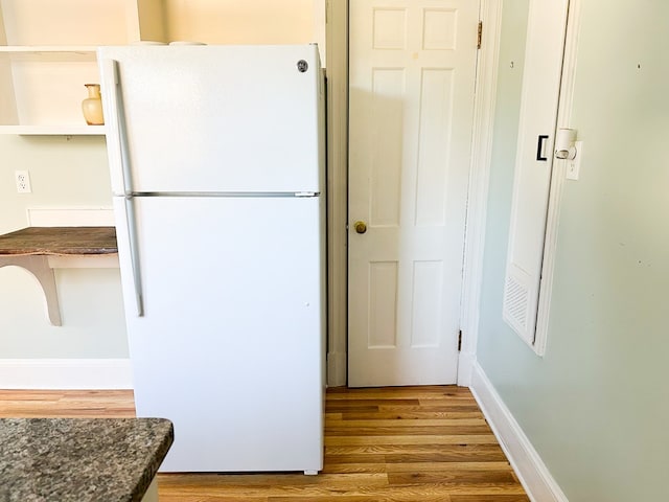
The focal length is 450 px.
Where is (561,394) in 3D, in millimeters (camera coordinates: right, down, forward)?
(795, 503, 1590)

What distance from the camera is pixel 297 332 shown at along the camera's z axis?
5.79 feet

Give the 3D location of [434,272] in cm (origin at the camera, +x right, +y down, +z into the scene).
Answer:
(54, 12, 245)

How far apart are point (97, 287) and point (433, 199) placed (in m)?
1.86

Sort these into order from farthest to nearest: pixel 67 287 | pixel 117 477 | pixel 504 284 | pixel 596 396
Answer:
pixel 67 287 → pixel 504 284 → pixel 596 396 → pixel 117 477

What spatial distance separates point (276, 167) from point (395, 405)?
4.82 ft

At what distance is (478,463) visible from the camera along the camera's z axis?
1984mm

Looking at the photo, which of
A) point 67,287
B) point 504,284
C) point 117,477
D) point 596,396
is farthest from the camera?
point 67,287

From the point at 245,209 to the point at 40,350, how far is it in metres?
1.74

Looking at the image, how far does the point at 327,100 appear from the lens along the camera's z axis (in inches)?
88.6

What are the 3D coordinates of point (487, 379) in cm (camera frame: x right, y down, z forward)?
(78, 65, 232)

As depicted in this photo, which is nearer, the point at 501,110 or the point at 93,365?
the point at 501,110

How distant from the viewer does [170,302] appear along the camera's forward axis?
175 centimetres

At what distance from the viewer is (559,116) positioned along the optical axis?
154 cm

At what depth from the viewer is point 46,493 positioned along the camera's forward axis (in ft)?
1.99

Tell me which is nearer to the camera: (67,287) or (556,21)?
(556,21)

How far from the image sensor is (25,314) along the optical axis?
251 centimetres

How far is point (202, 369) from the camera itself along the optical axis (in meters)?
1.81

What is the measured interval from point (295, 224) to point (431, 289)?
1.08m

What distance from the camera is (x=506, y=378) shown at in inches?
82.3

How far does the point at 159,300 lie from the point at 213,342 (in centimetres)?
26

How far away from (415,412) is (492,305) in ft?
2.24

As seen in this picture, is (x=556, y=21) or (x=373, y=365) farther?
(x=373, y=365)
